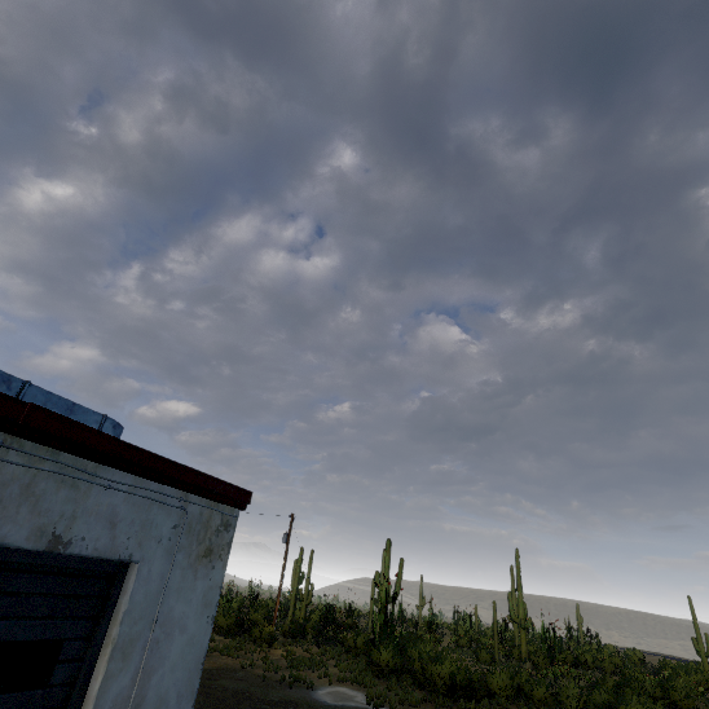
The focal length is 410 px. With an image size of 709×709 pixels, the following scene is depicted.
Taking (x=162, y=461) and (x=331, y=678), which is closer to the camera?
(x=162, y=461)

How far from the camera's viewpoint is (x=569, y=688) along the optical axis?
69.3 ft

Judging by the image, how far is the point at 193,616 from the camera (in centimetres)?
475

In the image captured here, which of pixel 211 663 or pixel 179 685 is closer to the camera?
pixel 179 685

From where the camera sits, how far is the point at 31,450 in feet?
11.2

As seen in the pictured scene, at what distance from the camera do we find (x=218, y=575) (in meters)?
5.17

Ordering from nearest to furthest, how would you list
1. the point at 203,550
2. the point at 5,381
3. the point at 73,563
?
1. the point at 73,563
2. the point at 5,381
3. the point at 203,550

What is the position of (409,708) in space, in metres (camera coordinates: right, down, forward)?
(2.21, 14.57, 17.08)

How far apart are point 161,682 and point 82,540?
1.89 metres

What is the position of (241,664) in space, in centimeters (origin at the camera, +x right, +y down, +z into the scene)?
(-543, 1481, 1955)

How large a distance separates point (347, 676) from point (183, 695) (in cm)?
2191

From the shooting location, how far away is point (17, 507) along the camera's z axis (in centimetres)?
328

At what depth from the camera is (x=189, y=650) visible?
465 centimetres

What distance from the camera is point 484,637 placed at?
55.0m

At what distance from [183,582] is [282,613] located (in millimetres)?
62354

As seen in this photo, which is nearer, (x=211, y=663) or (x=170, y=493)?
(x=170, y=493)

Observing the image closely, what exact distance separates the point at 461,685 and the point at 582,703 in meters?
7.40

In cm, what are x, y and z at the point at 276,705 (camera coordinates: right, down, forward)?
(-268, 1191, 1392)

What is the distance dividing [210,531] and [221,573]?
0.61m

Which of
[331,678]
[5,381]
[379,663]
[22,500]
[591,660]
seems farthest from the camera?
[591,660]

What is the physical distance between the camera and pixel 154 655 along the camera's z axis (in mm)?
4249

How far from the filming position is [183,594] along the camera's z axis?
465cm

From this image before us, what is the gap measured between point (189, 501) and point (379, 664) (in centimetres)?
2347
